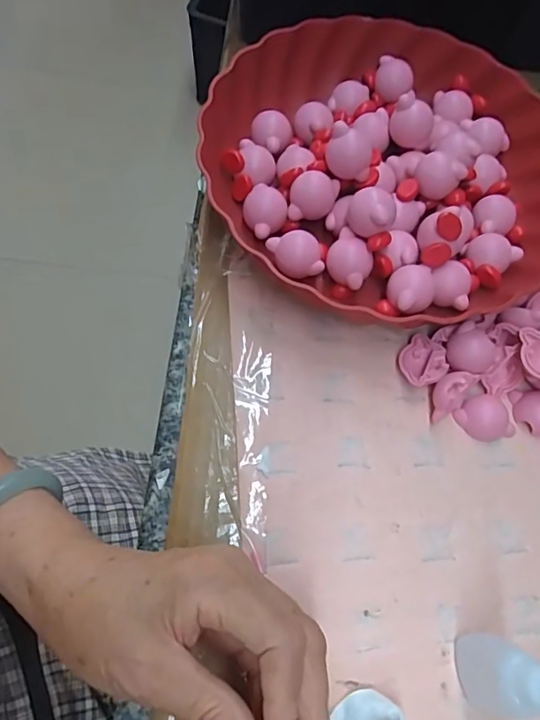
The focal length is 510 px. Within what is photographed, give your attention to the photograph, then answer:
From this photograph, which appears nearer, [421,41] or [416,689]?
[416,689]

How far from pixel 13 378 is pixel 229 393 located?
1250 mm

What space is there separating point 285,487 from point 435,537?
8.9cm

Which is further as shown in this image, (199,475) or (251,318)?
(251,318)

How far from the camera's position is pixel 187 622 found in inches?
7.73

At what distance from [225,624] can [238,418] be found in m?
0.13

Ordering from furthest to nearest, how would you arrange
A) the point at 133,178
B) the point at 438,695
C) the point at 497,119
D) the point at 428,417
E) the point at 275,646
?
the point at 133,178
the point at 497,119
the point at 428,417
the point at 438,695
the point at 275,646

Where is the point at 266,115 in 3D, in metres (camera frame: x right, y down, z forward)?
(-0.002, -0.170, 0.368)

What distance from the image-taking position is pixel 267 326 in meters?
0.33

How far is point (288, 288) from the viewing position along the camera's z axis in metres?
0.34

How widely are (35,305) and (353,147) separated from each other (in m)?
1.19

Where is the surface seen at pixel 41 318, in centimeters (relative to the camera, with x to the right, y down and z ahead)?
(-59.1, -10.4, 134.4)

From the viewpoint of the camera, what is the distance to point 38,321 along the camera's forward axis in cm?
134.4

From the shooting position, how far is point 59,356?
1.38 metres

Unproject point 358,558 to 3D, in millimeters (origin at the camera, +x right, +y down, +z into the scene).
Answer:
(48, 109, 272)

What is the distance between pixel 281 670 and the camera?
0.18 m

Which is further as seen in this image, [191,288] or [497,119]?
[497,119]

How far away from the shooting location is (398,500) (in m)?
0.29

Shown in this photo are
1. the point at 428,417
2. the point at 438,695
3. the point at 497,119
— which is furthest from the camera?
the point at 497,119

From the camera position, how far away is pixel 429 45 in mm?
399

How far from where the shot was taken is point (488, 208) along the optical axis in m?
0.36

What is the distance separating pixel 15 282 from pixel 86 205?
0.51 meters

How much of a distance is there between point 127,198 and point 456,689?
170.1 cm
